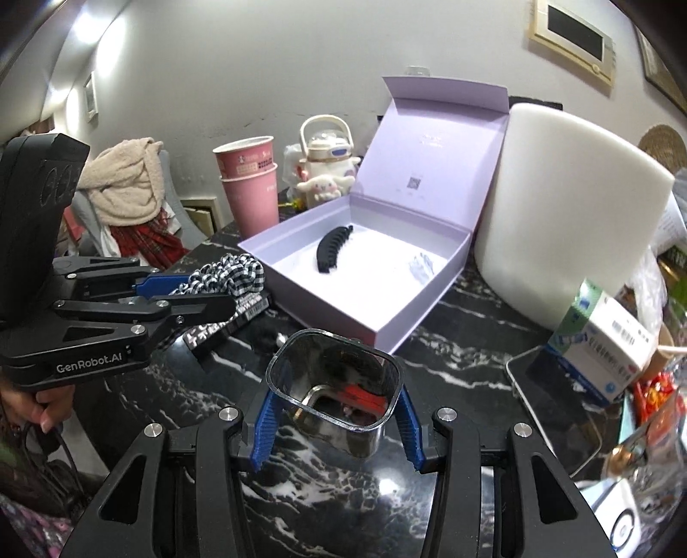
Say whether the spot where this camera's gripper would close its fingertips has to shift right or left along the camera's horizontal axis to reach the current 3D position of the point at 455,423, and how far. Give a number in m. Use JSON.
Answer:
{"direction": "right", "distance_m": 0.036}

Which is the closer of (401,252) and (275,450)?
(275,450)

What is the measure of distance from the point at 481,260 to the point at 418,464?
34.6 cm

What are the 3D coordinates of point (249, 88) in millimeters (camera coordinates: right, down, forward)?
(-276, -632, 604)

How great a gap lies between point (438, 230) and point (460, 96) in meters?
0.243

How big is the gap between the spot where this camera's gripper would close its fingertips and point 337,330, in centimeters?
11.8

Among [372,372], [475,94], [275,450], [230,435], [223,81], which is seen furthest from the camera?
[223,81]

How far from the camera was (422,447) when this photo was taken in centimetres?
6.5

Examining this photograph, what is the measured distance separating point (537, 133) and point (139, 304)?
0.374 m

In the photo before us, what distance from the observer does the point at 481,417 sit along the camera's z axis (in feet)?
0.633

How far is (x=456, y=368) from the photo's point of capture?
0.236 m

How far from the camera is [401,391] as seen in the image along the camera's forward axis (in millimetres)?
85

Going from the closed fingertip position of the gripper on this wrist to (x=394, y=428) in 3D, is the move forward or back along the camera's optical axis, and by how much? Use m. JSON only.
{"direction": "forward", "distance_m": 0.068}

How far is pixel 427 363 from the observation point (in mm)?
245

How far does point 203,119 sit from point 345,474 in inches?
43.03

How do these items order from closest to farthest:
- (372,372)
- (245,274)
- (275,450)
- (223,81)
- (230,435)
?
(230,435) → (372,372) → (245,274) → (275,450) → (223,81)

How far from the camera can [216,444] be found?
0.061 m

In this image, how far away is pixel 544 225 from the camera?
22.2 cm

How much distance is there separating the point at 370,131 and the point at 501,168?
39.9cm

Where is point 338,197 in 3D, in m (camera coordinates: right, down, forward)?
(-0.001, -0.162, 0.429)

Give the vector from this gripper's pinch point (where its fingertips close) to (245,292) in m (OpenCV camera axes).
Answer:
(-0.062, -0.037, 0.036)

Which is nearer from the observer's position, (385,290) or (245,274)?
(245,274)

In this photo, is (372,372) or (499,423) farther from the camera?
(499,423)

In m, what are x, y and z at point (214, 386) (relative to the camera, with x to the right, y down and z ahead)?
(-0.124, 0.093, 0.233)

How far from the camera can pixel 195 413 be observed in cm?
20.7

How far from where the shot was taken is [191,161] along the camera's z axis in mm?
890

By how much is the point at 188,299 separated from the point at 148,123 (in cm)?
137.8
